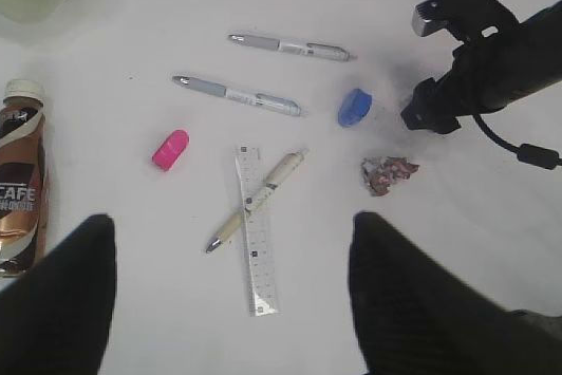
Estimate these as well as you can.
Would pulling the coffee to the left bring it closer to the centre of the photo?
no
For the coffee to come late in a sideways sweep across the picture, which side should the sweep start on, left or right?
right
